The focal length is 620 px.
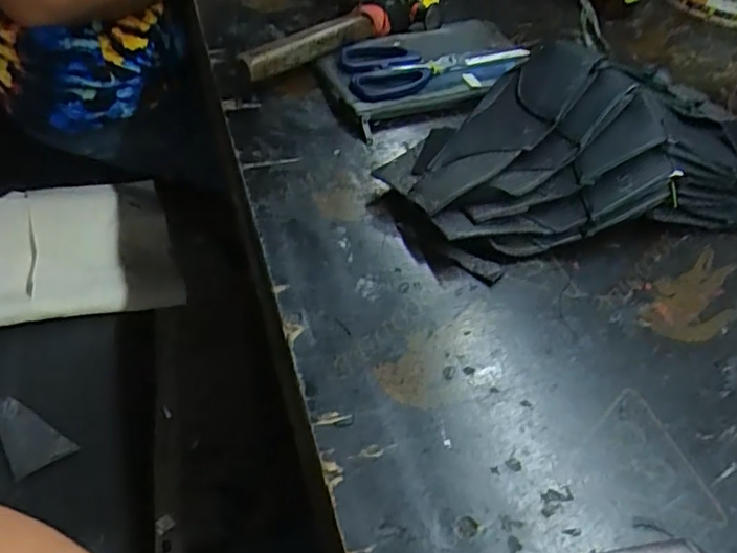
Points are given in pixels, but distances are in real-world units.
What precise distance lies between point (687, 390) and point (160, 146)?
0.670 meters

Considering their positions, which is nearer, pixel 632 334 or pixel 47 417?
pixel 632 334

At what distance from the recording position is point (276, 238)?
46.0 centimetres

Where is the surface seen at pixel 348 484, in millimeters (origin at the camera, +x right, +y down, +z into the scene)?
(-11, 115, 344)

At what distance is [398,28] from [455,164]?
8.66 inches

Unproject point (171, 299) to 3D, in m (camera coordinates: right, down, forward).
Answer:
(-0.221, 0.025, 0.694)

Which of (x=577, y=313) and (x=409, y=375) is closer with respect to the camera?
(x=409, y=375)

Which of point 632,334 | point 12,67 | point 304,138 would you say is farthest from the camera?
point 12,67

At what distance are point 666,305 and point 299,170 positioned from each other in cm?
29.8

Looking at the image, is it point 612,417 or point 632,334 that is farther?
point 632,334

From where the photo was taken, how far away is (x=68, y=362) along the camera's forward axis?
63.0 centimetres

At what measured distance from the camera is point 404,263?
17.88 inches

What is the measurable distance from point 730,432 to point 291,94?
0.442m

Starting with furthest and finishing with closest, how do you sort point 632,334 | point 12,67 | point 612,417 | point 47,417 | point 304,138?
point 12,67 → point 47,417 → point 304,138 → point 632,334 → point 612,417

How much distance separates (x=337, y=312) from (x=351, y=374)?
4.8 cm

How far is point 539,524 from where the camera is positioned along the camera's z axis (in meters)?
0.339

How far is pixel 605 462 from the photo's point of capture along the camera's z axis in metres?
0.365

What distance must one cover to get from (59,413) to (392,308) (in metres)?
0.379

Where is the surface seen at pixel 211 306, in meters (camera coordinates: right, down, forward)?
(-0.320, 0.061, 1.266)

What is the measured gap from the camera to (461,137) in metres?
0.492

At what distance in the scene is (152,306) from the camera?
687 millimetres

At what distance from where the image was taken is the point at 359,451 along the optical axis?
0.356m

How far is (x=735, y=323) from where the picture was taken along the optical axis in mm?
440
